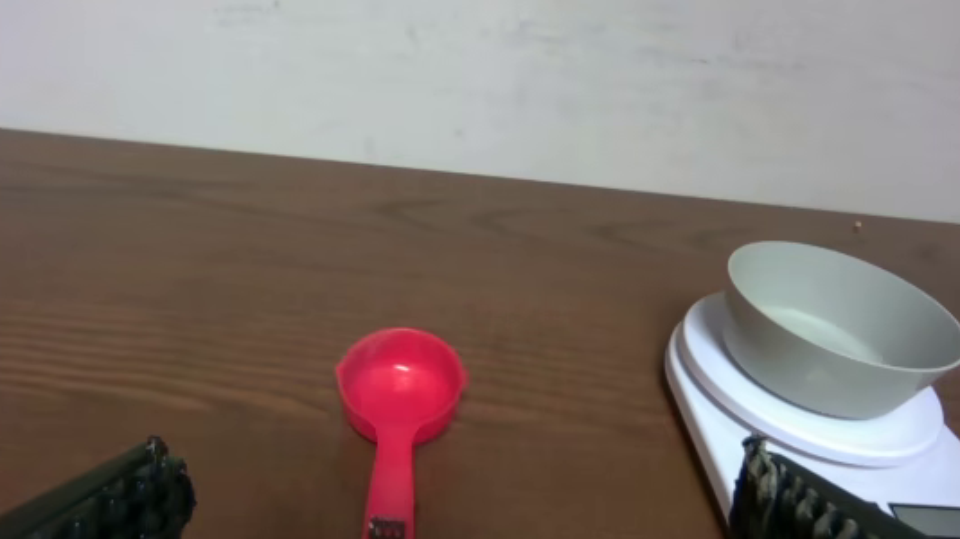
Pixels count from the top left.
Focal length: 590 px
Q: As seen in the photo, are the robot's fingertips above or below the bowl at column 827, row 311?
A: below
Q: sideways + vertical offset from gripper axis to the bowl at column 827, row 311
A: right 22.6 cm, then down 10.7 cm
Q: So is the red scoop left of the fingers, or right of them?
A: left
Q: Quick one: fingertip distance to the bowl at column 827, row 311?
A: 35.1 cm
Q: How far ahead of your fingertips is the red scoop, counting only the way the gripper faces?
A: 20.1 cm
